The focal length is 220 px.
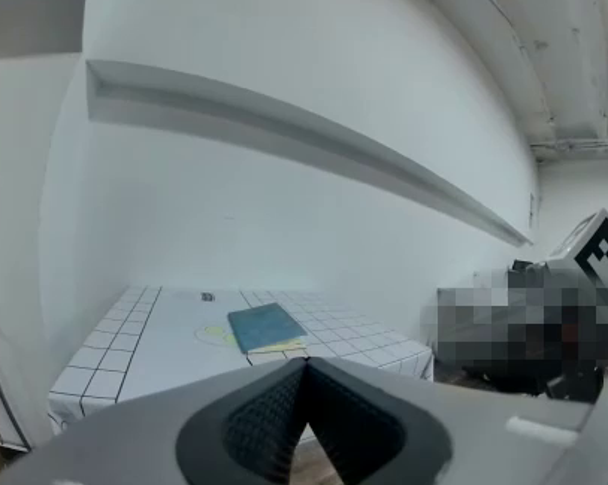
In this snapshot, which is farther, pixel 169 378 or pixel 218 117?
pixel 218 117

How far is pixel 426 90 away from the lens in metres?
1.12

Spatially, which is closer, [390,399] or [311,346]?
[390,399]

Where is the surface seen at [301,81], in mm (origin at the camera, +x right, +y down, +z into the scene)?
(-14, -605, 748)

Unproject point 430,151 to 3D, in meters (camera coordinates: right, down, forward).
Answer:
(0.722, -0.530, 1.144)

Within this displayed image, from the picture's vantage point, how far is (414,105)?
1064mm

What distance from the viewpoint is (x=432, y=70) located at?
116.1 cm

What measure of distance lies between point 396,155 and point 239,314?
101.5cm

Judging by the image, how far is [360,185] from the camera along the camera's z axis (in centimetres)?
110.2

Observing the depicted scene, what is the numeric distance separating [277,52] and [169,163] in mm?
560

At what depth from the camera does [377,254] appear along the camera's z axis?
3.951 ft

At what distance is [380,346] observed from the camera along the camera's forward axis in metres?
0.54

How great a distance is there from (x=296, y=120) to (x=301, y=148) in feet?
0.40

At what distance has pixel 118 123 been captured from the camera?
610mm

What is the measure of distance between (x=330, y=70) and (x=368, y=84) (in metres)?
0.21

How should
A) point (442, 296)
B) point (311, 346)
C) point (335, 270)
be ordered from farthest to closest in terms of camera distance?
point (442, 296), point (335, 270), point (311, 346)

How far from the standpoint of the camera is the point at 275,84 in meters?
0.71

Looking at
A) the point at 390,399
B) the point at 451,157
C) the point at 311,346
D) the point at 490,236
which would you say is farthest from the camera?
the point at 490,236

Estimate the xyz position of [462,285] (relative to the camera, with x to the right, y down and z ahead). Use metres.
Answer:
(1.445, 0.387, 1.777)

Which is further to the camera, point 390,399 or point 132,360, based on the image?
point 132,360

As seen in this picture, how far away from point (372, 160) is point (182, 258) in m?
1.01

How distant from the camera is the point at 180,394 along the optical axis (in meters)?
0.06

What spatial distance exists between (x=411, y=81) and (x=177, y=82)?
1.18 m
